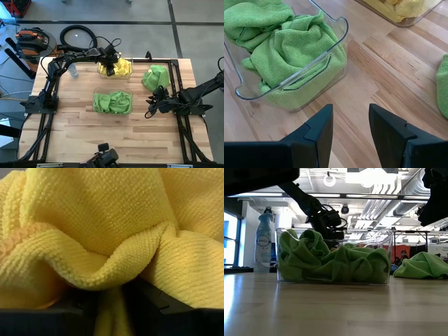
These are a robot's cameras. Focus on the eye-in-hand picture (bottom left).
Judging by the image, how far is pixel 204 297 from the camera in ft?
0.217

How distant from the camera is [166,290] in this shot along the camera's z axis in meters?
0.075

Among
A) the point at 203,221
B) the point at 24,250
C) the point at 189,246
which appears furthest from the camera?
the point at 203,221

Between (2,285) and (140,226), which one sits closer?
(2,285)

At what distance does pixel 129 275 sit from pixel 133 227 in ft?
0.086

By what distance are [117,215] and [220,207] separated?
6.6 cm

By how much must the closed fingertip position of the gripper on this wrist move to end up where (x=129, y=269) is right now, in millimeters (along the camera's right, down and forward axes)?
(7, -12, -36)

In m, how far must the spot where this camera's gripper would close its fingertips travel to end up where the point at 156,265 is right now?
0.038

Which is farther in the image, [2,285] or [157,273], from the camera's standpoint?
[157,273]

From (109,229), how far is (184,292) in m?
0.047

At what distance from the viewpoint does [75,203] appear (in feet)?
0.234

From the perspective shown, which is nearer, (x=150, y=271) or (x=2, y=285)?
(x=2, y=285)

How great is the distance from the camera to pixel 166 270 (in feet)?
0.253

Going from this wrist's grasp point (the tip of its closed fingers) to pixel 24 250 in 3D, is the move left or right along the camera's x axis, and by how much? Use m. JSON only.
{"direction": "left", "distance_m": 0.036}

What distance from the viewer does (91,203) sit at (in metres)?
0.074

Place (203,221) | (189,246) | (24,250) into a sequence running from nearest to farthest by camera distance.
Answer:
(24,250), (189,246), (203,221)

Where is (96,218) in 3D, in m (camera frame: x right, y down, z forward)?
(-0.008, -0.017, 0.077)

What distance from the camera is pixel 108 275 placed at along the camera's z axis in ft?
0.225

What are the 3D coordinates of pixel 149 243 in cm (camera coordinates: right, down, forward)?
(1.9, -0.4, 8.0)

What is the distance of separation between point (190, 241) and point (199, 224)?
0.093ft

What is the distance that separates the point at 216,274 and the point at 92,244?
60mm

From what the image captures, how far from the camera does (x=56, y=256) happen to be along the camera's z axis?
60mm

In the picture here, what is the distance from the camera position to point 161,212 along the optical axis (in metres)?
0.085

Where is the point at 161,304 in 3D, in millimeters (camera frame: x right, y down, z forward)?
(20, 21, 63)

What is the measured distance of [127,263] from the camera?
0.073 m
